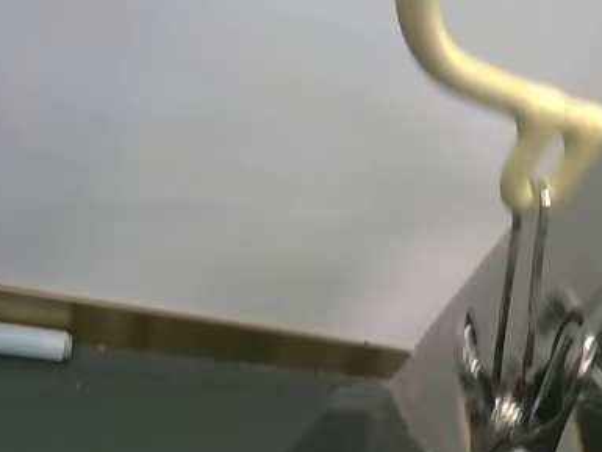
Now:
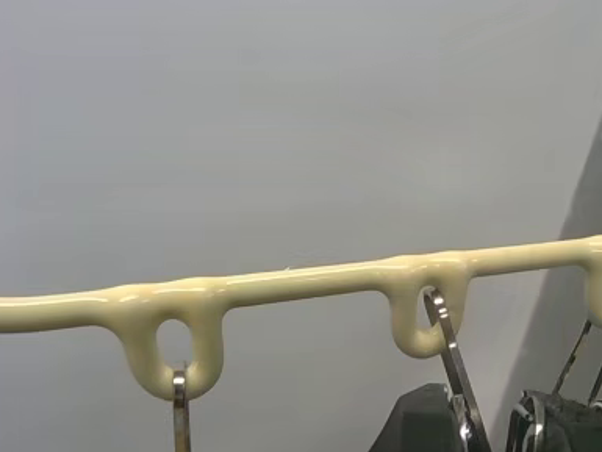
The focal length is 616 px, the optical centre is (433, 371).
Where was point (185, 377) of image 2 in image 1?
moved
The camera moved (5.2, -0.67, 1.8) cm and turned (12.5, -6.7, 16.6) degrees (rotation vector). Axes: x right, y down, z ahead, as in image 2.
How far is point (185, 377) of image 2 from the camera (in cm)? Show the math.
In image 1: it moved, so can't triangulate
Estimated depth ≈ 10.0 cm
